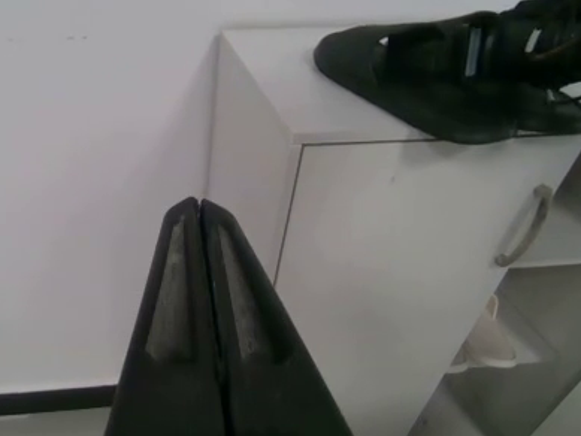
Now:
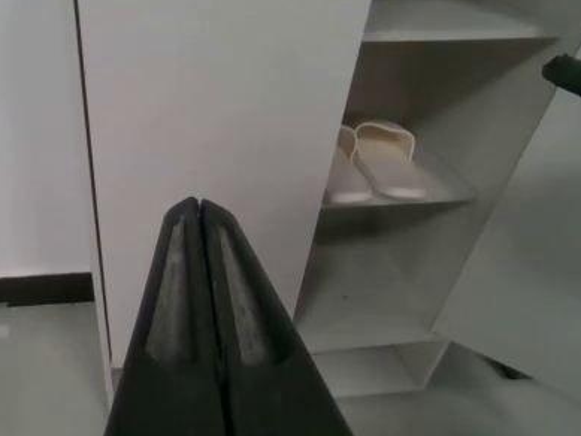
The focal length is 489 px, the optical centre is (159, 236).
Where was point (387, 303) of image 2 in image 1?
[468, 427]
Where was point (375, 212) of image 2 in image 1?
hidden
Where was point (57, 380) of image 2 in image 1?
out of view
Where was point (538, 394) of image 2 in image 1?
out of view
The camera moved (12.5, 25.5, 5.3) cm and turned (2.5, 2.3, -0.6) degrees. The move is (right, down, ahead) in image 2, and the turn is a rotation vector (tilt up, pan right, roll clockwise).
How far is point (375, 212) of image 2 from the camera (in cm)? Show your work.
Match in image 1: hidden, so can't triangulate
Depth ≈ 85.3 cm
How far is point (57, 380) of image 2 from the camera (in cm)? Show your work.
Match in image 1: out of view, so can't triangulate
Depth ≈ 81.5 cm
